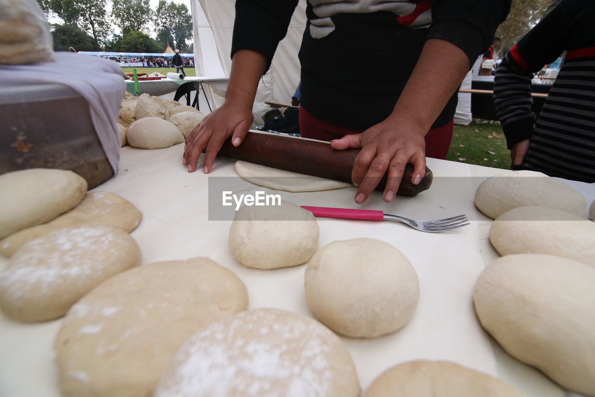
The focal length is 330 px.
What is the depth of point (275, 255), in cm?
36.0
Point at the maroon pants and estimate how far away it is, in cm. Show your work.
Position in the image: (337, 132)
Edge pixels: (299, 125), (449, 142)
Size in the image = sqrt((449 - 299)^2 + (142 - 125)^2) = 151 px
Physical size: about 30.9 cm
Depth = focal length * physical size / size in the image = 330 * 30.9 / 151 = 67.5 cm
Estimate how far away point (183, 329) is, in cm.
28.1
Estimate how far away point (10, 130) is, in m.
0.381
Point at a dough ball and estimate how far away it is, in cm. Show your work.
Position in the image: (285, 178)
Edge pixels: (236, 170), (349, 186)
Size in the image = sqrt((349 - 236)^2 + (186 - 170)^2) = 114 px
Physical size: about 18.7 cm
Depth = focal length * physical size / size in the image = 330 * 18.7 / 114 = 54.1 cm
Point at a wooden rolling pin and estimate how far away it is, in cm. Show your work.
Position in the image: (312, 158)
Edge pixels: (224, 142), (431, 184)
Size in the image = sqrt((431 - 224)^2 + (184 - 142)^2) = 211 px
Physical size: about 33.8 cm
Depth = focal length * physical size / size in the image = 330 * 33.8 / 211 = 52.9 cm
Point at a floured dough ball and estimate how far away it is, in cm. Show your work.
Position in the image: (437, 381)
Edge pixels: (374, 380), (523, 394)
Size in the image = sqrt((523 - 374)^2 + (394 - 380)^2) = 150 px
Physical size: about 11.6 cm
Depth = focal length * physical size / size in the image = 330 * 11.6 / 150 = 25.5 cm
